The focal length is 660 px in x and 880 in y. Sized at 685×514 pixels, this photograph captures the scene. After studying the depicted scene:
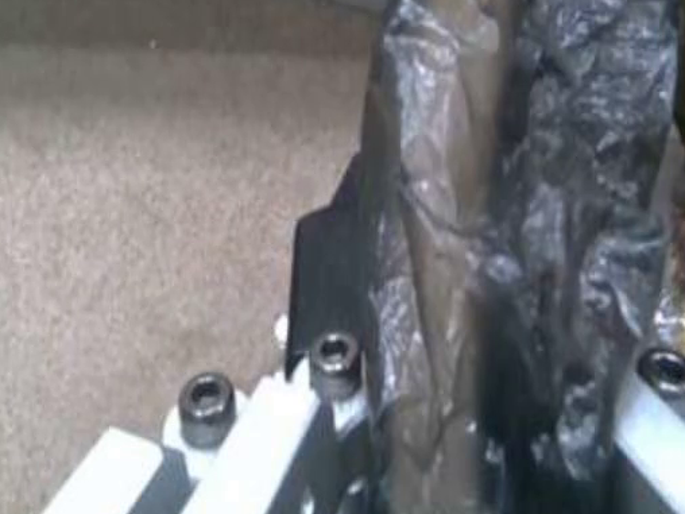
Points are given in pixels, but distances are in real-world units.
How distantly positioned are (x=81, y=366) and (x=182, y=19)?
23.6 cm

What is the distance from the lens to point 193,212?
0.49 meters

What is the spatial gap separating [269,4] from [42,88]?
19.2cm

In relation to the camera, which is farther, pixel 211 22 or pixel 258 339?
pixel 211 22

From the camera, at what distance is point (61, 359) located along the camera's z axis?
44.0cm

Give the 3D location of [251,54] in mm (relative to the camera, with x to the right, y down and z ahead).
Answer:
(-77, -128, 544)

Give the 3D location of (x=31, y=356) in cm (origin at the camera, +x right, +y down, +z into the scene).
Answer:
(-20.6, 4.9, 43.7)

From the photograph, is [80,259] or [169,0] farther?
[169,0]

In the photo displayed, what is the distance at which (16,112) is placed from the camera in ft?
1.63

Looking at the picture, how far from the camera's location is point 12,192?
1.556 ft

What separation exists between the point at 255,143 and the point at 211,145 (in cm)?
3.5

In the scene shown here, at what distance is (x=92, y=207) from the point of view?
48.0 cm

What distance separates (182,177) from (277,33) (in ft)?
0.43

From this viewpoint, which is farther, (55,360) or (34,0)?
(34,0)

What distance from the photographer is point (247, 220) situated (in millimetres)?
495

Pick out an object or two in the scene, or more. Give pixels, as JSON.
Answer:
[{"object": "crinkled liner", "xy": [526, 127]}]

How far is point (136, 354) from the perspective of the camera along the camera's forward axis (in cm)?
44.9

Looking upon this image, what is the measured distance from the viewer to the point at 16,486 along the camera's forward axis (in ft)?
1.35
